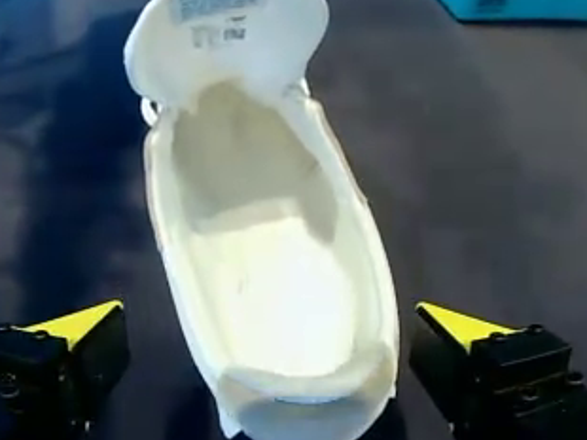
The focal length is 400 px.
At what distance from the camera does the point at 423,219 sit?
258 millimetres

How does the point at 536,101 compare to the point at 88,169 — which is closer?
the point at 88,169

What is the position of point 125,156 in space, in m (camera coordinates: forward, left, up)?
(0.284, 0.128, 0.046)

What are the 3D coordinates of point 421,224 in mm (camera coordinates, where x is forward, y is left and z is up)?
(255, -84, -5)

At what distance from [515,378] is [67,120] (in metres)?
0.36

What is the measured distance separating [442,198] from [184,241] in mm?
190

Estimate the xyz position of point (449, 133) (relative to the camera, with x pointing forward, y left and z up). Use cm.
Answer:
(29.2, -12.4, 6.5)

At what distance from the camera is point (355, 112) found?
0.990ft

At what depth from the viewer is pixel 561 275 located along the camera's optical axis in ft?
0.77

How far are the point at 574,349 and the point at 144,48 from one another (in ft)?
0.97

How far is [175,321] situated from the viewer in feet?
0.75

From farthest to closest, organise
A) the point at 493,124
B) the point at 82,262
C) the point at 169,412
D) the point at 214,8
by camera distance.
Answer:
1. the point at 493,124
2. the point at 82,262
3. the point at 169,412
4. the point at 214,8

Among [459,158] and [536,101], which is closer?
[459,158]

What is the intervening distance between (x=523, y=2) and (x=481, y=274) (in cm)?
32.5

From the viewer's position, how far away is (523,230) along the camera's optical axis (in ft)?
0.82

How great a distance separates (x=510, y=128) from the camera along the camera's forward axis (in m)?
0.29

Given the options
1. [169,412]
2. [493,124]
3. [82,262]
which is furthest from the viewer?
[493,124]

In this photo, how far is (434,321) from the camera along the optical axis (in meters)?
0.10

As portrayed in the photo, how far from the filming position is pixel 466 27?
0.36 meters

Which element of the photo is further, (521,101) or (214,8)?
(521,101)

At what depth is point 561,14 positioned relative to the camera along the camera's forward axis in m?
0.37

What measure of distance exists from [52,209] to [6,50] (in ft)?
0.92

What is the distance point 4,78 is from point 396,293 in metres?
0.44
